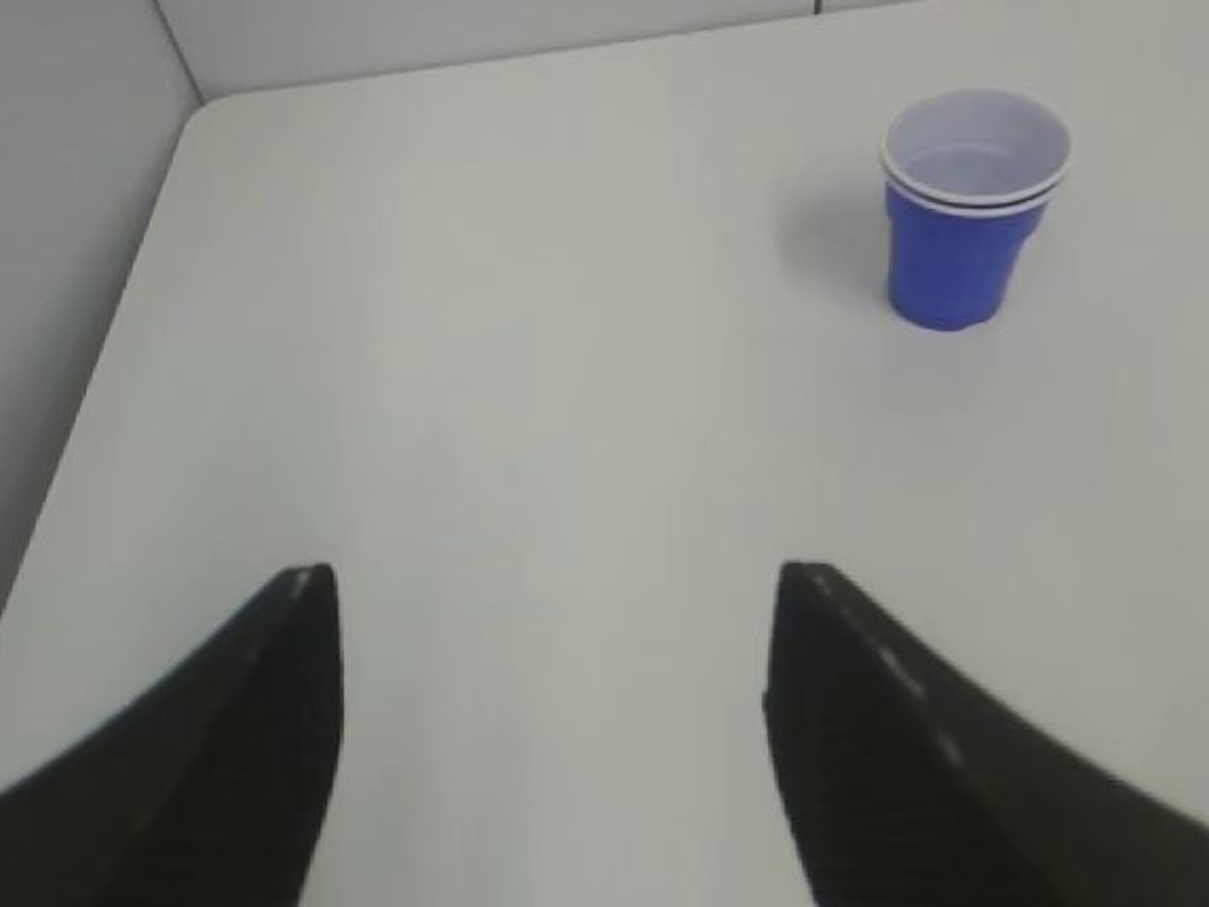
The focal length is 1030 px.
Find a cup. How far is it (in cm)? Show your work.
Pixel: (961, 254)
Edge pixels: (897, 313), (1006, 91)
Size in pixels = sqrt((1006 - 897)^2 + (313 - 91)^2) = 247 px
Actual size ≈ 10.4 cm
Distance from the camera = focal length * actual size / size in pixels = 1030 * 10.4 / 247 = 43.4 cm
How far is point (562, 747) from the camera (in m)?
0.38
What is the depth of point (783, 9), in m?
0.65
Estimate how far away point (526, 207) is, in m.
0.57
